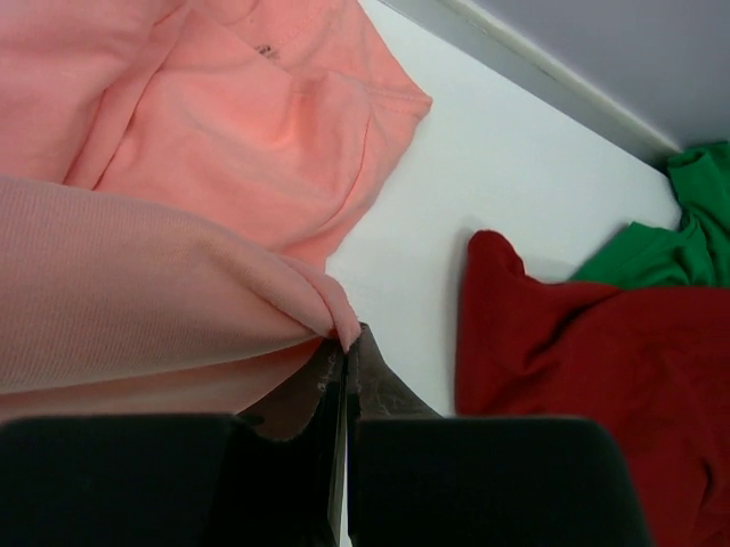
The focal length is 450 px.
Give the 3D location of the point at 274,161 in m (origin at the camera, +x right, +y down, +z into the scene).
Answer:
(-0.040, -0.049, 0.192)

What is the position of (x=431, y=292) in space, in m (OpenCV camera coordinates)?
(0.036, 0.009, 0.252)

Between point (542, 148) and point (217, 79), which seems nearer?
point (217, 79)

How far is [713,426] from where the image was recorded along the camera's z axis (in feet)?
0.953

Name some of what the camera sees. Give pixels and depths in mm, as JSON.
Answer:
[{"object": "green t-shirt", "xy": [673, 245], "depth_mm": 316}, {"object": "dark red t-shirt", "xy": [593, 365], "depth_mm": 260}]

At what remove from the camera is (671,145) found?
1.173ft

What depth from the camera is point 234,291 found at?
0.124 m

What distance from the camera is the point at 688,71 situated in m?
0.284

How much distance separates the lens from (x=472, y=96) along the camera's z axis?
264 millimetres

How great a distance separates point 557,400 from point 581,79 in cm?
22.0

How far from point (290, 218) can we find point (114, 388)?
0.296 feet

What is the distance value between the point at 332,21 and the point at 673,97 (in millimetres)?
254

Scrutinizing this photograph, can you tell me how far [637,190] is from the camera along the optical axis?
1.098 feet

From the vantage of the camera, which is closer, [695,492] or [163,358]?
[163,358]

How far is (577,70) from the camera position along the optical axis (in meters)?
0.306

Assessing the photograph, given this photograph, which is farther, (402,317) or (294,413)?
(402,317)

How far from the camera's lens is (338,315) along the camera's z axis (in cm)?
13.4
